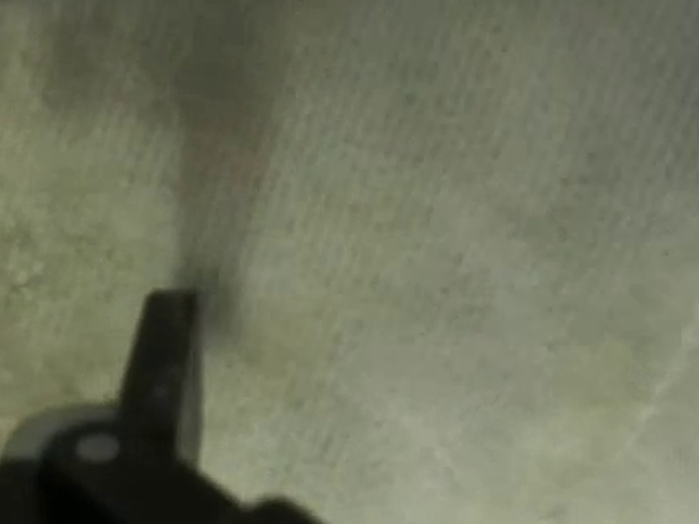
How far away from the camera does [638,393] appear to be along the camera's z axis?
0.191 metres

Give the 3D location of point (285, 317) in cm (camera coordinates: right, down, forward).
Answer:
(-0.9, 0.8, 17.1)

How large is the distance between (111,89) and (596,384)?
8.7 centimetres

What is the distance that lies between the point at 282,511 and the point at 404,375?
78 millimetres

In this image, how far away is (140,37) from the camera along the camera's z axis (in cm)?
15.8

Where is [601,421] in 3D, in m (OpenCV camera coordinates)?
(0.039, 0.025, 0.191)

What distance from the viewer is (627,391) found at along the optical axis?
0.621 ft

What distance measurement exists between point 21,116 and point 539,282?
0.258 ft

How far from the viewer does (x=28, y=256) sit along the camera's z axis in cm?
16.6

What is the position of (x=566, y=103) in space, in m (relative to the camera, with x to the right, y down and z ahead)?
(0.030, -0.022, 0.168)

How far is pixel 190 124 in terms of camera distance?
16.1 cm

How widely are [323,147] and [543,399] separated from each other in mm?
54

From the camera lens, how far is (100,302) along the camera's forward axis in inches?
6.70

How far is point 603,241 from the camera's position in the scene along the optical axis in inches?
6.94

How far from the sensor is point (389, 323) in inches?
6.88

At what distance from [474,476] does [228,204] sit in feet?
0.195

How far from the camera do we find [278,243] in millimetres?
167
